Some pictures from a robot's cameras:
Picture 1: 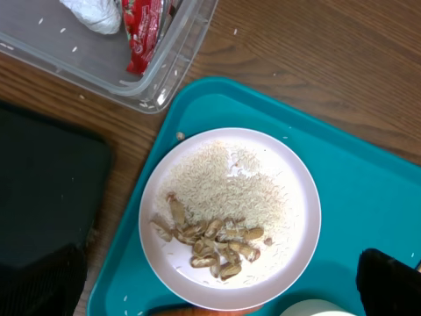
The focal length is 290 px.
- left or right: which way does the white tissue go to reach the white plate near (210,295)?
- Right
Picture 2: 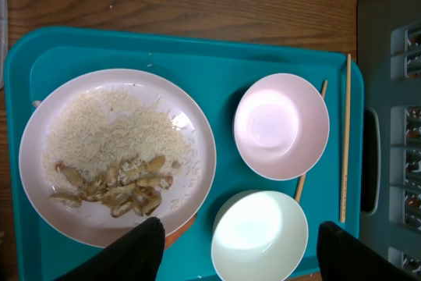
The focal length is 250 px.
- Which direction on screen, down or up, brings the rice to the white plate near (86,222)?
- Down
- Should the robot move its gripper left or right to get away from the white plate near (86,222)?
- Right
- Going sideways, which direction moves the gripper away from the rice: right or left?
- Right
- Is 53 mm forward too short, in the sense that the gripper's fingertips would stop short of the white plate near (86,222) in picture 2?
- Yes
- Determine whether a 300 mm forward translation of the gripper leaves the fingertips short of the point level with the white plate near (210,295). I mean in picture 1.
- No
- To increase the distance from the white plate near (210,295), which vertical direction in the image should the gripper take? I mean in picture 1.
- Up
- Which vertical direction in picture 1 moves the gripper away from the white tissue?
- Down
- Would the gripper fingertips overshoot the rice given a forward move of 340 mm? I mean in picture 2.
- Yes
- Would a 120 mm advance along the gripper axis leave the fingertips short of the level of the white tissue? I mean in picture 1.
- Yes
